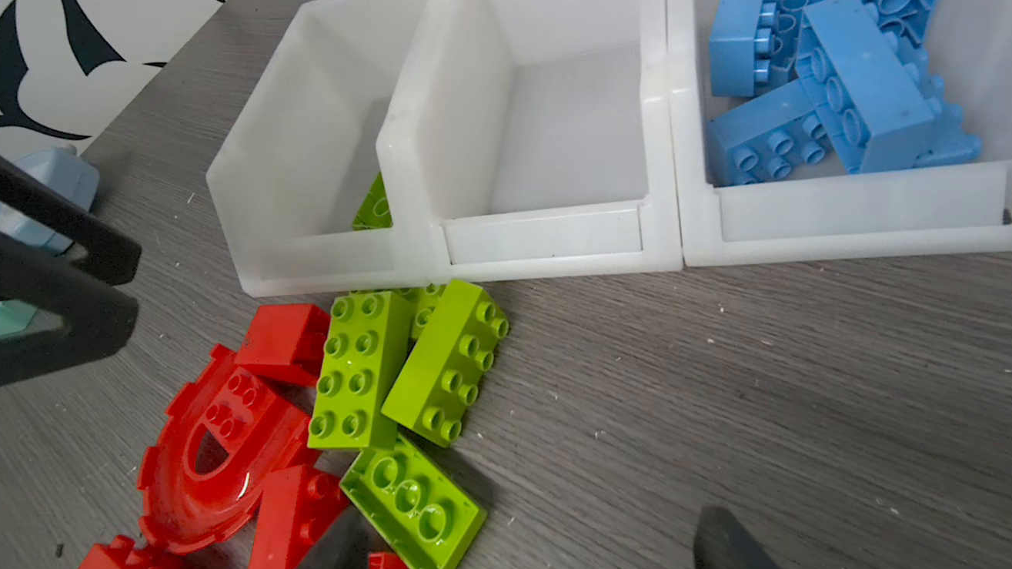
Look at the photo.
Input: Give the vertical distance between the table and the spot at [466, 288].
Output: about 0.032 m
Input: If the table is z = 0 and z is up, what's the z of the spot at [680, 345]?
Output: about 0.000 m
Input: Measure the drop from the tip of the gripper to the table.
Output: about 0.116 m
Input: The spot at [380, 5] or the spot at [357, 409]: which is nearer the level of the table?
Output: the spot at [357, 409]
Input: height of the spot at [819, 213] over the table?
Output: about 0.040 m
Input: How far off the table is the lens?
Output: about 0.216 m
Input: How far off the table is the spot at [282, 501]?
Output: about 0.032 m
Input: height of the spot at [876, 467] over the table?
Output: about 0.000 m
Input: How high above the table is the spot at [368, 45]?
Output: about 0.046 m
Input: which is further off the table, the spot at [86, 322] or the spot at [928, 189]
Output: the spot at [86, 322]
